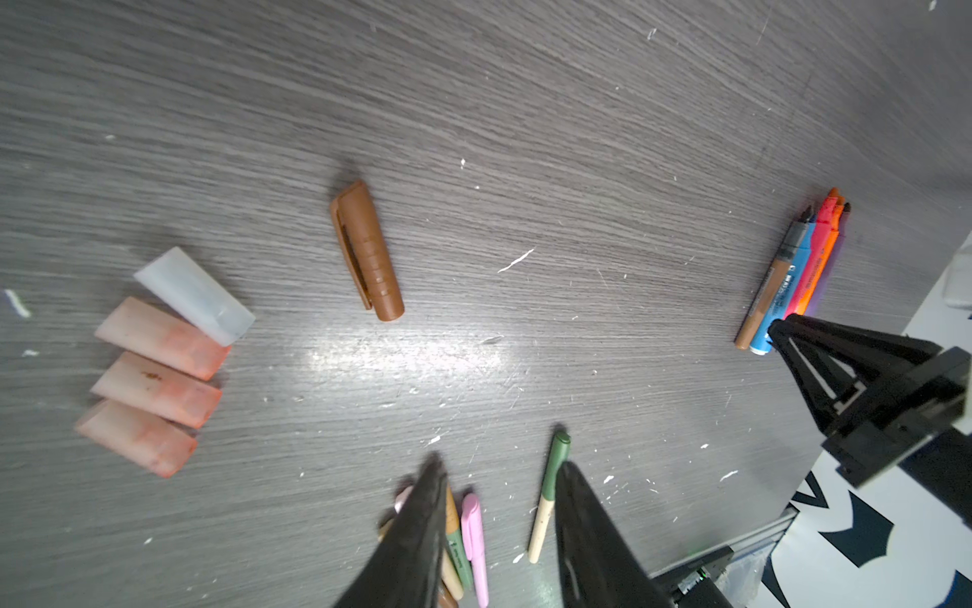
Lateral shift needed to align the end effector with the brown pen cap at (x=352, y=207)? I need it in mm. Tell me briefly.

I'd say 56 millimeters to the left.

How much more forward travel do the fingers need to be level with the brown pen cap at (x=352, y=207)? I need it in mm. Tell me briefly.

Around 70 millimeters to go.

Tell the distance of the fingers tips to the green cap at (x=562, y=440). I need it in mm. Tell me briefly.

173 millimeters, roughly.

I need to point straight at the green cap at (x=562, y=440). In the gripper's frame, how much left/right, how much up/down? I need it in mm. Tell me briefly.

It's 50 millimeters to the right and 117 millimeters down.

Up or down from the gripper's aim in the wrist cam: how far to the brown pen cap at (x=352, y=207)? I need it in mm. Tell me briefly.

About 56 millimeters up.

